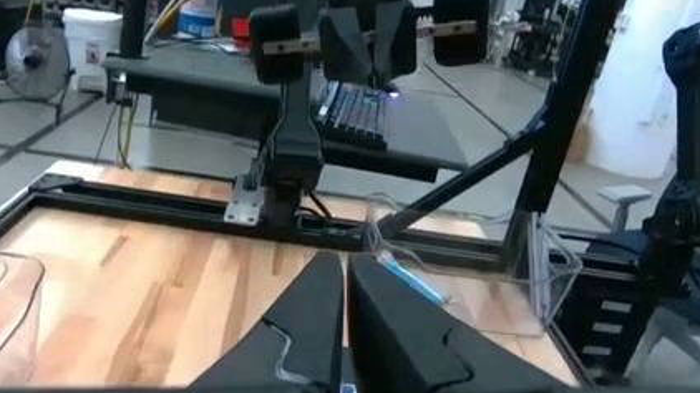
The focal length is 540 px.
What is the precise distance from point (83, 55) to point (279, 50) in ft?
12.077

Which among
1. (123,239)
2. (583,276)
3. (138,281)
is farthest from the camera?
(583,276)

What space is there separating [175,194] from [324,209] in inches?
9.00

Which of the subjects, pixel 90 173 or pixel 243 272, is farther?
pixel 90 173

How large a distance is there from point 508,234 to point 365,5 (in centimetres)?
54.5

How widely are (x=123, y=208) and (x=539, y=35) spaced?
4.443m

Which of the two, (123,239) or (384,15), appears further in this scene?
(123,239)

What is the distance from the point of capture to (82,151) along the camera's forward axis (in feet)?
9.478

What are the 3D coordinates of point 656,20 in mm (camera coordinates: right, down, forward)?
(1942, -1127, 3592)

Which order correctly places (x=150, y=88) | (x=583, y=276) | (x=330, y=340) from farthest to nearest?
1. (x=150, y=88)
2. (x=583, y=276)
3. (x=330, y=340)

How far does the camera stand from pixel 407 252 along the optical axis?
77.8 centimetres

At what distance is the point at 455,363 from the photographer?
2.53 inches

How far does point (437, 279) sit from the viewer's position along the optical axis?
72.8 cm

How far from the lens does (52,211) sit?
0.711 metres

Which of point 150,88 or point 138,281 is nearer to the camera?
point 138,281

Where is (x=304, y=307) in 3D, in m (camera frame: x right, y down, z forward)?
(-0.007, 0.016, 0.079)

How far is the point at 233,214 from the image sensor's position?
0.773 meters

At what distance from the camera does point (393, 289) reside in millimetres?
88

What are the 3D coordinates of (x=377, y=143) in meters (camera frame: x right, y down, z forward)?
(0.053, -0.109, 1.111)

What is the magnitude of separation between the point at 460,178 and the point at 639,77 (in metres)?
3.462

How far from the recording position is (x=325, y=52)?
394mm

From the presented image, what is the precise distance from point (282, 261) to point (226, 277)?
0.084 meters

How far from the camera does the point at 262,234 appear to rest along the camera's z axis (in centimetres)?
75.9
